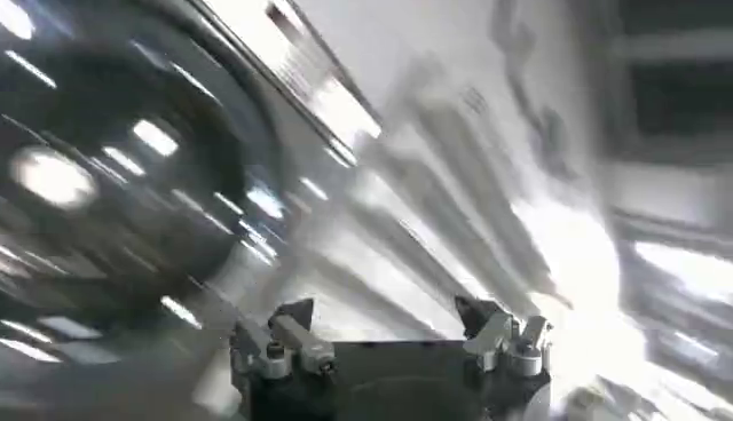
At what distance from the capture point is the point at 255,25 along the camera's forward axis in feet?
2.05

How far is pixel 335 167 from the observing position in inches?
32.64

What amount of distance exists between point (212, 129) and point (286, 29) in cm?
21.8

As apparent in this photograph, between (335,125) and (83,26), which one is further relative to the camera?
(335,125)

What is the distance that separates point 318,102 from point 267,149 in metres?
0.14

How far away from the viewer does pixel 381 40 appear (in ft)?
5.89

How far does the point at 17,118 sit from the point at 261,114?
12.99 inches

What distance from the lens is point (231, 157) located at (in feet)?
2.24

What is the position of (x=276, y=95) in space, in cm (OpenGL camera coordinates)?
(-17.0, 22.0, -67.9)

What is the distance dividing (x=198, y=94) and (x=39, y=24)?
0.20 metres

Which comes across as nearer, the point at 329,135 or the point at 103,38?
the point at 103,38

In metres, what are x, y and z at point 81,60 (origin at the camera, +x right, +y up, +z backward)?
(-0.393, 0.214, -0.509)

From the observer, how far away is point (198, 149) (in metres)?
0.67

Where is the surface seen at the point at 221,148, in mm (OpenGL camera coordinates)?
(-266, 124, -671)

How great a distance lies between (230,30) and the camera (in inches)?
23.64

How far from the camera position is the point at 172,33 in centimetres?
55.1

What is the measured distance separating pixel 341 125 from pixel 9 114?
0.52 metres

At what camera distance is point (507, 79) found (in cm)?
250.3

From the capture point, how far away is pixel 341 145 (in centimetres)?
82.5

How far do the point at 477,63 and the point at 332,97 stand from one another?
179.7 cm
